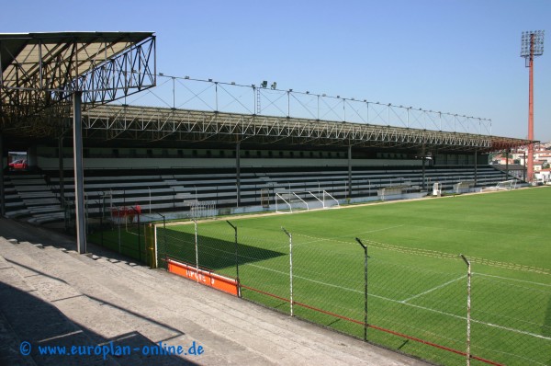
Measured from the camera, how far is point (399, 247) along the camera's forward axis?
17.0 m

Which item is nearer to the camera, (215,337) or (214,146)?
(215,337)

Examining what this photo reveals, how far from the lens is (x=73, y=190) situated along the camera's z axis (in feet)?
105

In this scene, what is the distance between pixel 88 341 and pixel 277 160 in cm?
4319

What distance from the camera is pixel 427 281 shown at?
38.2ft

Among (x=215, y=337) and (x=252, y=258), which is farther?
(x=252, y=258)

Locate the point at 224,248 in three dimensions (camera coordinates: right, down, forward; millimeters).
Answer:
(-2053, 2644, 16688)

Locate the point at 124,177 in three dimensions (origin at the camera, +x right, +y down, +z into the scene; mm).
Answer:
(-12943, -433, 35500)

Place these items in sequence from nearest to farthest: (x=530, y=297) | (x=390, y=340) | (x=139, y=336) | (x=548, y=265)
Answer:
(x=139, y=336)
(x=390, y=340)
(x=530, y=297)
(x=548, y=265)

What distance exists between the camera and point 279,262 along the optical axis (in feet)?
46.0

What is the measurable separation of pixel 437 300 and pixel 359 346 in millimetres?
3774

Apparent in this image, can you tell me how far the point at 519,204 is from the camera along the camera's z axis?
35.7 meters

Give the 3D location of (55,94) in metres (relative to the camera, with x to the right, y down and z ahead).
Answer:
(-10.72, -4.32, 20.19)

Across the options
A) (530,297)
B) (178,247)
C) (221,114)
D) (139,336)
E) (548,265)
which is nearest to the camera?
(139,336)

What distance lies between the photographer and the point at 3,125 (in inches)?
989

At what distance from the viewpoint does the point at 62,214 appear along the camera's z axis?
26719mm

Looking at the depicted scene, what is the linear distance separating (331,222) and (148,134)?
1728 cm

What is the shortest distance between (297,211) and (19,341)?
27419 millimetres

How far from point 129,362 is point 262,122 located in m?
29.3

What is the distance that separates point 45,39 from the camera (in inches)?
556

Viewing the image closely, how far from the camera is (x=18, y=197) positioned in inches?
1139

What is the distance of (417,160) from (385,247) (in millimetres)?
52777

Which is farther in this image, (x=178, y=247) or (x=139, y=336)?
(x=178, y=247)
